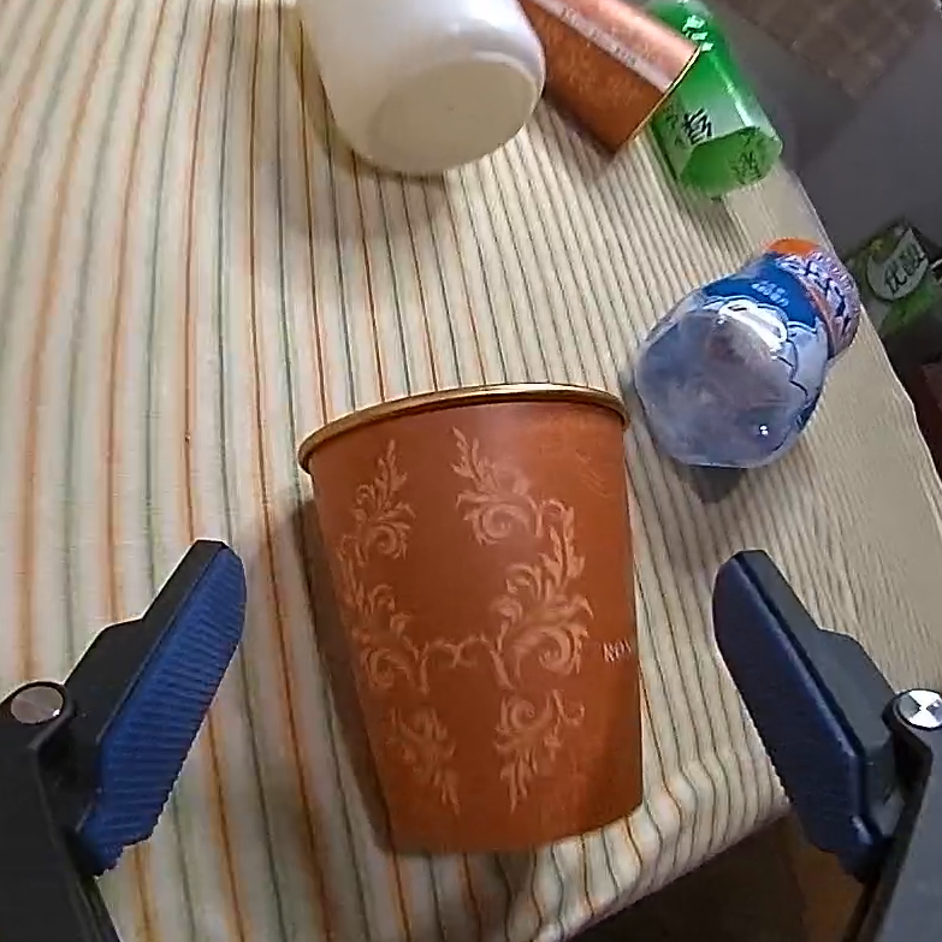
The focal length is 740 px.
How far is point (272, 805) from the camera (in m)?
0.130
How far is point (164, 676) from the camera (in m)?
0.083
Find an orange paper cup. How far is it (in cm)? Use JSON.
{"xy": [472, 516], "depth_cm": 12.6}
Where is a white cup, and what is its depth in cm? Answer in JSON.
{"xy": [425, 43], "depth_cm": 20.1}
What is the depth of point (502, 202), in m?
0.282
